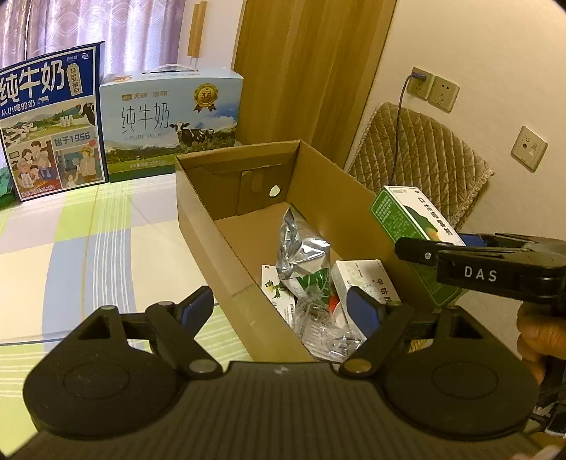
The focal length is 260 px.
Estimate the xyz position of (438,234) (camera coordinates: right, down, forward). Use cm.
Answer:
(13.1, 0.6, 19.4)

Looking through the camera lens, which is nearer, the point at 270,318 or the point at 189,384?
the point at 189,384

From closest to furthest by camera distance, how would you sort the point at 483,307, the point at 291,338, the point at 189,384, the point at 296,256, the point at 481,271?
the point at 189,384
the point at 481,271
the point at 291,338
the point at 296,256
the point at 483,307

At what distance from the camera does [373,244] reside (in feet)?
1.181

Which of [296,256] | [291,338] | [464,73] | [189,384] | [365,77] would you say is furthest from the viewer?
[365,77]

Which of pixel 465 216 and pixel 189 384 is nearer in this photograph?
pixel 189 384

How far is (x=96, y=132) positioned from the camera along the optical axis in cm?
37.0

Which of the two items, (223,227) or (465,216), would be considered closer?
(223,227)

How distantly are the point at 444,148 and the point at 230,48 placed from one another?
0.611m

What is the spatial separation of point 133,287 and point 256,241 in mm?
200

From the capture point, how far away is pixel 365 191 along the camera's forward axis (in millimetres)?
345

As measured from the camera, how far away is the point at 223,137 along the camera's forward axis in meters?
0.511

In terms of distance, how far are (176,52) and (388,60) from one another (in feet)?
3.255

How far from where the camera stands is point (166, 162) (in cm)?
48.5

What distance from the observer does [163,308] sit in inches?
3.57

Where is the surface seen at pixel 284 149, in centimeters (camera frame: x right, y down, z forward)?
(0.5, -12.4, 41.1)

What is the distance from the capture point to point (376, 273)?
32.7 cm

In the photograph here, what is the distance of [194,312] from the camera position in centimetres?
10.7

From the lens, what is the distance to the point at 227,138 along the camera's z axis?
51.8 centimetres

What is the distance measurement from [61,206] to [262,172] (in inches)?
15.34

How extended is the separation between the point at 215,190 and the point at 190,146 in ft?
0.552

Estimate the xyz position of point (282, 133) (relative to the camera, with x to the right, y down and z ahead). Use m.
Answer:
(0.001, -0.278, 0.754)

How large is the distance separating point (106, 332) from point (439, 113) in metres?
0.838
